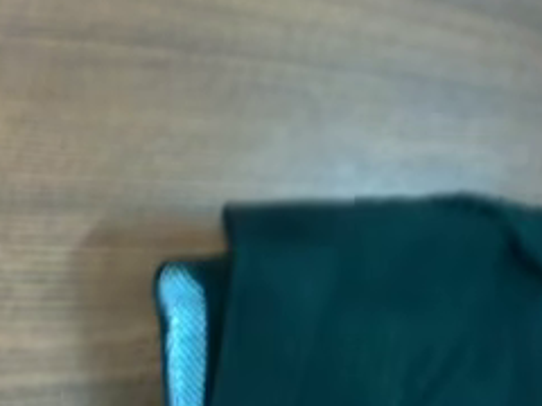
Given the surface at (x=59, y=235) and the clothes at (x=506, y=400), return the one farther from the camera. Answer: The clothes at (x=506, y=400)
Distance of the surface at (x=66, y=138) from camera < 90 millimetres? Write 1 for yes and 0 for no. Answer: 0
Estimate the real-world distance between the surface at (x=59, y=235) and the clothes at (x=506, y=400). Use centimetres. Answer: Approx. 18.2 centimetres
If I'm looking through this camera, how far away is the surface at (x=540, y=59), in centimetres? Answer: Approx. 37.5 centimetres
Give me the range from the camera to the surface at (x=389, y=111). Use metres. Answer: Approx. 0.311 metres
